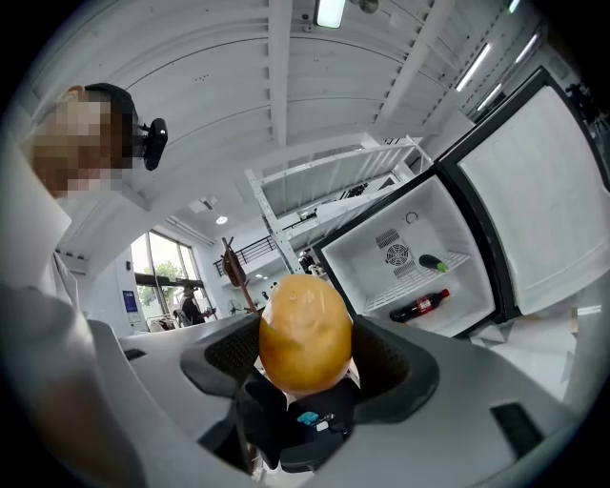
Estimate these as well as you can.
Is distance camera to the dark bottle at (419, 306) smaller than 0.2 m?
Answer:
no
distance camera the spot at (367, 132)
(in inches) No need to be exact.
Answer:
74 in
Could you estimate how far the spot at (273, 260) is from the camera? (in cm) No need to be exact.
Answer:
593 cm
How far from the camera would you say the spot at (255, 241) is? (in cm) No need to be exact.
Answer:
630 cm
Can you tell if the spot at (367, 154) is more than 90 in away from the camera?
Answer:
no
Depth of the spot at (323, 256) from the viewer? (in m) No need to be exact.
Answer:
0.42 m
